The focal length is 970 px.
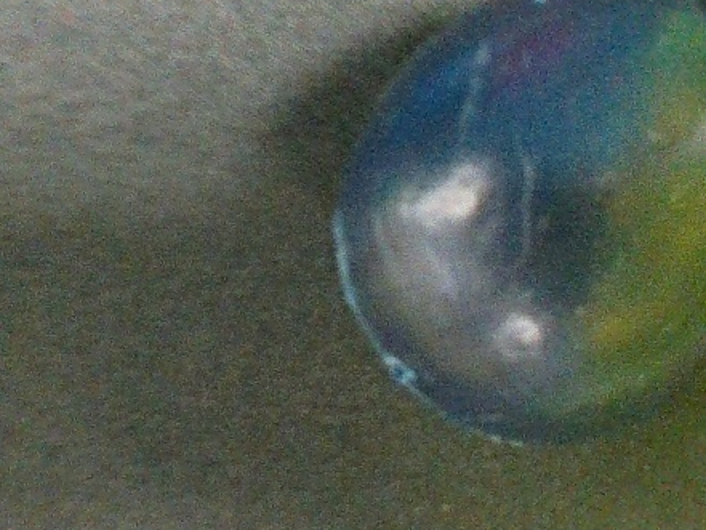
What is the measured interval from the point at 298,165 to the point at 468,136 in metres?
0.04

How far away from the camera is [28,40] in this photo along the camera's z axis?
0.398 feet

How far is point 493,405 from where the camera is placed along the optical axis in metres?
0.09

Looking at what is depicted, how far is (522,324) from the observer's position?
8.7cm

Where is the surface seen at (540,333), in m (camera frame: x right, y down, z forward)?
(0.016, 0.006, 0.087)

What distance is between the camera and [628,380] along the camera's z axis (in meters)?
0.09

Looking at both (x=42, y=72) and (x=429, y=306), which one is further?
(x=42, y=72)

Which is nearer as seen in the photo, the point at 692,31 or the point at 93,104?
the point at 692,31

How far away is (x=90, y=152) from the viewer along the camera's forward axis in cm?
12.2

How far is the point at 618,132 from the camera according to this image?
85 mm

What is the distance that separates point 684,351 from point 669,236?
1.2 centimetres

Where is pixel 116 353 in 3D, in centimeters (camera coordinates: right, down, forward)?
(-3.0, 1.1, 12.3)

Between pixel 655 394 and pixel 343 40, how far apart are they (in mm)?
58

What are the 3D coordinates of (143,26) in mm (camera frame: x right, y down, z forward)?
(-26, -30, 122)

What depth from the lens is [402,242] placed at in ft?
0.29

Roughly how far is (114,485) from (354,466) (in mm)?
31

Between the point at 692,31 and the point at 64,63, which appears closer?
the point at 692,31

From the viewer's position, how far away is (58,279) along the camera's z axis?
12.2 cm

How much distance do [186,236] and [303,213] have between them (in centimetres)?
1.5

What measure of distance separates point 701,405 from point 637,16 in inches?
2.24

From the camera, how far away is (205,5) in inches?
4.81
